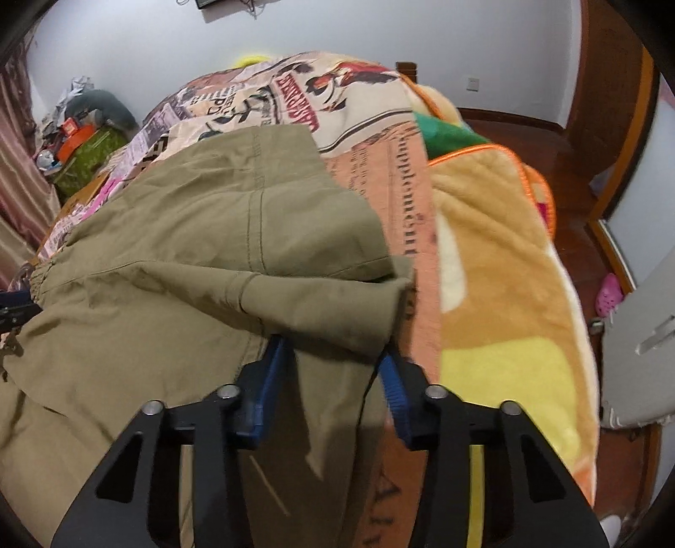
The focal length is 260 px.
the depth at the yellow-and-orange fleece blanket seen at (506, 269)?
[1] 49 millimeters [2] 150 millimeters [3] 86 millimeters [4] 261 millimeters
[2] 150 millimeters
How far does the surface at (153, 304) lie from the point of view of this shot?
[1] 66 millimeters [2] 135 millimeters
[2] 135 millimeters
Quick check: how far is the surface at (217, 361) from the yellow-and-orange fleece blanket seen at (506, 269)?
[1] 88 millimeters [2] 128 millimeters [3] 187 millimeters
[3] 187 millimeters
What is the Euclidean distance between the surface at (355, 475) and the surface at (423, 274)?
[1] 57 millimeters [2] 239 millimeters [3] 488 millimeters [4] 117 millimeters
[4] 117 millimeters
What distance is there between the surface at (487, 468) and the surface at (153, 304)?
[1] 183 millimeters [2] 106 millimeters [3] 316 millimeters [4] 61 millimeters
[1] 183 millimeters
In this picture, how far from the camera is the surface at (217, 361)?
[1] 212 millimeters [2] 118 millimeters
[2] 118 millimeters
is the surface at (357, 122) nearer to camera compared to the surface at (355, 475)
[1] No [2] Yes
[1] No
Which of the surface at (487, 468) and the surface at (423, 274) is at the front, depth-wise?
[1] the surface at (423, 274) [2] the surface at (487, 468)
[2] the surface at (487, 468)
